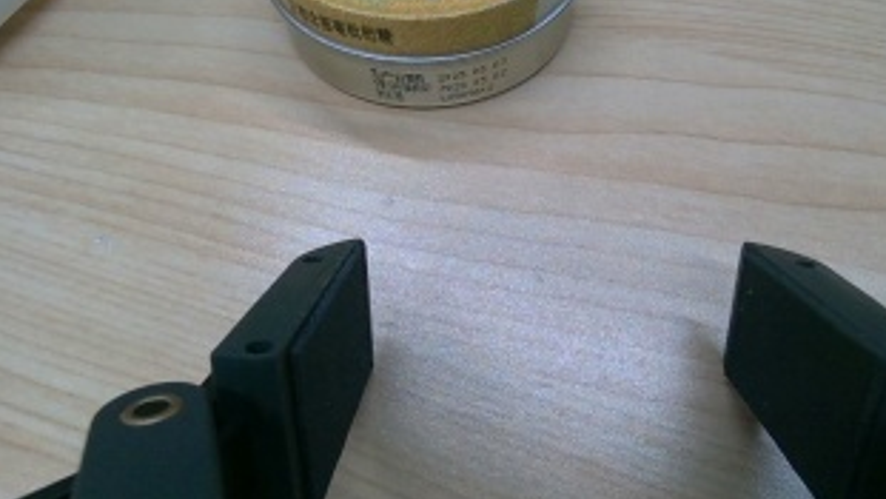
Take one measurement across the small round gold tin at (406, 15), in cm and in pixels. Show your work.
Actual size: about 5.8 cm
Edges: (283, 15), (568, 15)
Size in pixels = 568 - 283 = 285 px
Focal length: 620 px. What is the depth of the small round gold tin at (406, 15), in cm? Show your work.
Depth = focal length * actual size / size in pixels = 620 * 5.8 / 285 = 12.6 cm
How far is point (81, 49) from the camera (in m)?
0.14
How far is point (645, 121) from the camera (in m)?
0.13
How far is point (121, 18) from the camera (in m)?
0.15
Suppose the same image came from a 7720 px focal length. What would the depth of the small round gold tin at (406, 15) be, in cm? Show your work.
Depth = focal length * actual size / size in pixels = 7720 * 5.8 / 285 = 157.1 cm
